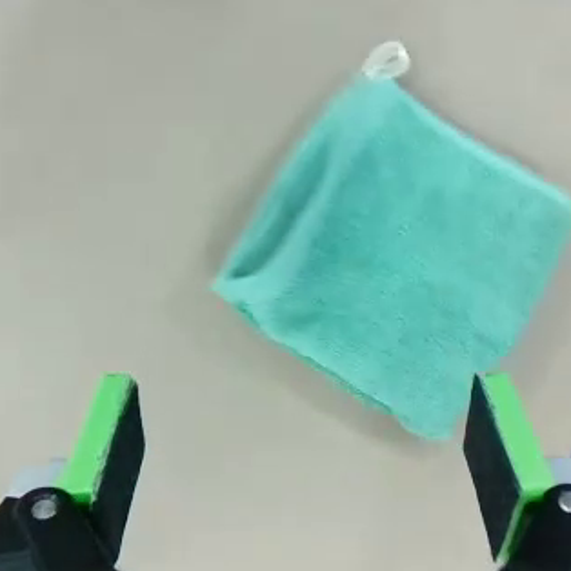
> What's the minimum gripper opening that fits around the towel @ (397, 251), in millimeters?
Close to 177 mm.
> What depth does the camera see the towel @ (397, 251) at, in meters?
The camera is 0.394 m from the towel @ (397, 251).
